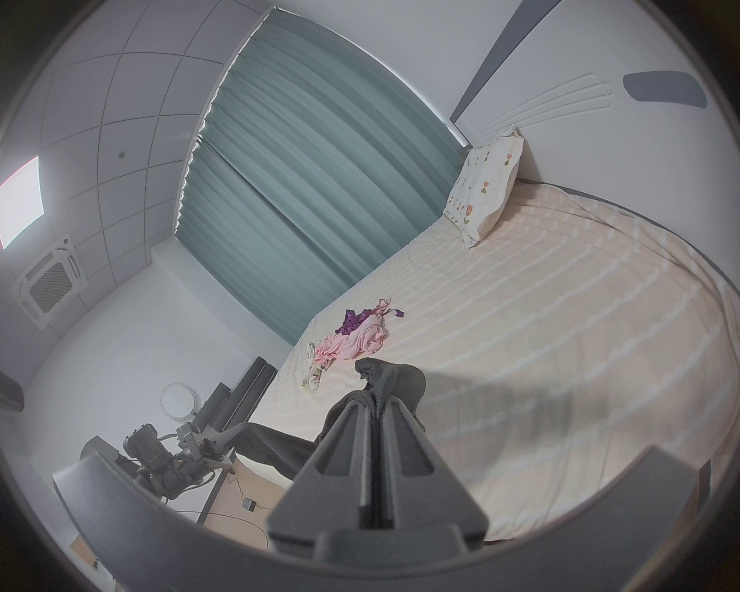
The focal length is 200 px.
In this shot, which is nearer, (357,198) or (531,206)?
(531,206)

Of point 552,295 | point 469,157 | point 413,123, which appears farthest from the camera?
point 413,123

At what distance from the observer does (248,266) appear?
7.600 ft

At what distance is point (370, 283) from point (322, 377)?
2.442 feet

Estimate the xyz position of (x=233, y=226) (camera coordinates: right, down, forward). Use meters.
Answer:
(-1.610, -0.838, 2.017)

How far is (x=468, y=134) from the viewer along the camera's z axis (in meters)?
0.825

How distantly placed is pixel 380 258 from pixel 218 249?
2202 mm

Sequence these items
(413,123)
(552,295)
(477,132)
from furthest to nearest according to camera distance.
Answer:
(413,123) > (477,132) > (552,295)

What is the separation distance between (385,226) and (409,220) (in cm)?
21.2

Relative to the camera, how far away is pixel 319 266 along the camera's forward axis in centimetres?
205.5

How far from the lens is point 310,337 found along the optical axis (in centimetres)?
157.0

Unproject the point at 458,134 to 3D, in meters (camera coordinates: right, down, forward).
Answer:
(0.632, -1.153, 1.103)

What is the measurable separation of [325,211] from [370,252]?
0.568 m

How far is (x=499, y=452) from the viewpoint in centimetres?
20.8

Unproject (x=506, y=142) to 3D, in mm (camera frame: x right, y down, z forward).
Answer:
(457, -514, 480)

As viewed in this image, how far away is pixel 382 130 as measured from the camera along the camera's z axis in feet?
4.148

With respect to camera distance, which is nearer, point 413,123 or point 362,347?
point 362,347

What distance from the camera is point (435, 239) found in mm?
1018

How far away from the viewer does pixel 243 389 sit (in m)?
2.293

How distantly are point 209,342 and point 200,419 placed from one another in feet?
3.482

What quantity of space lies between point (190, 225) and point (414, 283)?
3.193 metres

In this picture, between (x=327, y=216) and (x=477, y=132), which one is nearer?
(x=477, y=132)

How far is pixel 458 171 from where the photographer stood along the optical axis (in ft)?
4.351
